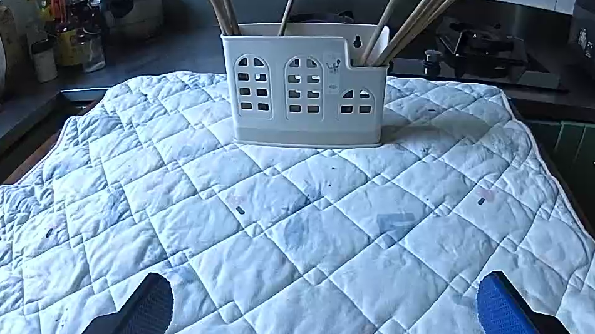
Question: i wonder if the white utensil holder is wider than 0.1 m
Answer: Yes

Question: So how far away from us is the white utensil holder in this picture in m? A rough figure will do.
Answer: 0.44 m

